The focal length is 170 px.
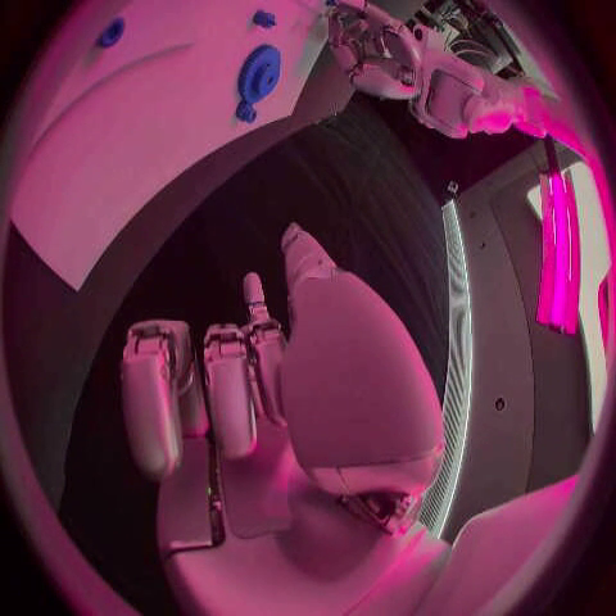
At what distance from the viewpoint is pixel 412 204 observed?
1392mm

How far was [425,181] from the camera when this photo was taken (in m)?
1.893

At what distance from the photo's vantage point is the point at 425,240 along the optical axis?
55.08 inches

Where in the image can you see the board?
[154, 116]

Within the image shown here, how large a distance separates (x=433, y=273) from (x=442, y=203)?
160.3 centimetres

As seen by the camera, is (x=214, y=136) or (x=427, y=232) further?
(x=427, y=232)

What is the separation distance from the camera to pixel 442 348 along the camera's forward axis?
1.280 m

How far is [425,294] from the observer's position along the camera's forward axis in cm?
120.8

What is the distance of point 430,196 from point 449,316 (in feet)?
4.512

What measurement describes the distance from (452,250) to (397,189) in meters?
1.239

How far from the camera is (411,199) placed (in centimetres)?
140.5

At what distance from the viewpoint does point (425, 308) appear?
1.176 m

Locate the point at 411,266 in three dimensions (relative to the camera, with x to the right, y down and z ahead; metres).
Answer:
(0.816, -0.246, 1.142)

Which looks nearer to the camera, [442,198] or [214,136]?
[214,136]

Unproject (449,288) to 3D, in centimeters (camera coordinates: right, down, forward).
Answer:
(174.8, -18.1, 161.8)

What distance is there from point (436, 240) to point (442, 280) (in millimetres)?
419

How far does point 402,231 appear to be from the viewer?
116.0 cm
